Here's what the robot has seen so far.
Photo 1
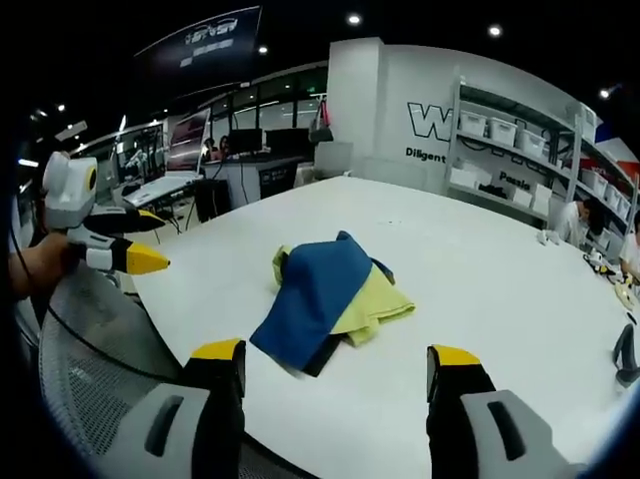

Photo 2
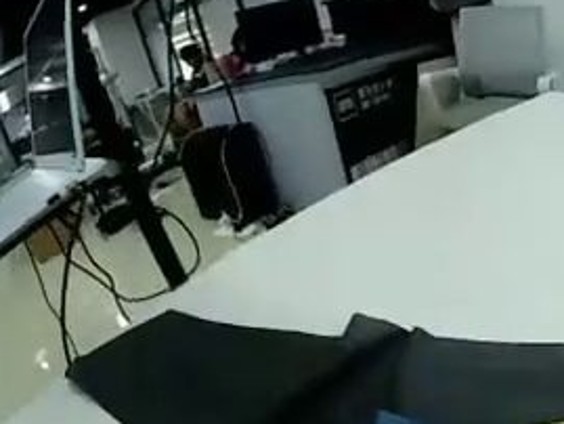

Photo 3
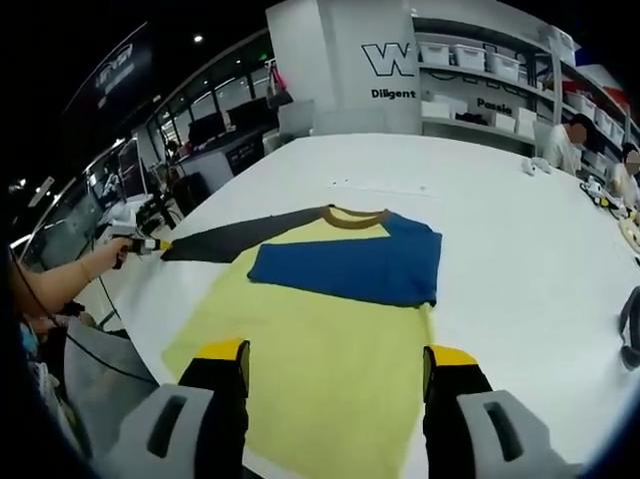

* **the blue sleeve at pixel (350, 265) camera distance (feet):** 1
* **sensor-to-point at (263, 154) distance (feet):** 8
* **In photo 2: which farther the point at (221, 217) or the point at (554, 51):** point at (221, 217)
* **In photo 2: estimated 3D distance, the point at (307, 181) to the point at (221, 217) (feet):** 2
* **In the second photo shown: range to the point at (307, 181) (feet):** 7
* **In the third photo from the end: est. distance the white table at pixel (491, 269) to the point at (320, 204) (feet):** 2
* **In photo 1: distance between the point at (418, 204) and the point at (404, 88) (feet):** 8
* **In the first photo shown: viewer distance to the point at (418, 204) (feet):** 3
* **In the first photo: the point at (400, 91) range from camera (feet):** 7
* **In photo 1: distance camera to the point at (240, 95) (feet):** 12
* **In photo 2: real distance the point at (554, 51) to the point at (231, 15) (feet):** 12
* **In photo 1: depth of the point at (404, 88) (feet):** 7
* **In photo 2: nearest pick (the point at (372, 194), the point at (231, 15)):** point at (372, 194)
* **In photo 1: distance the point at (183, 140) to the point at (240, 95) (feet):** 15
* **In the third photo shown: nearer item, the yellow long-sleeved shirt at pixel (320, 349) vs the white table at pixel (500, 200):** yellow long-sleeved shirt
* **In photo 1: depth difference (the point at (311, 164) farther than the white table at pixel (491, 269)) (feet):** 7
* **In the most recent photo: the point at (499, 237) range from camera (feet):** 1
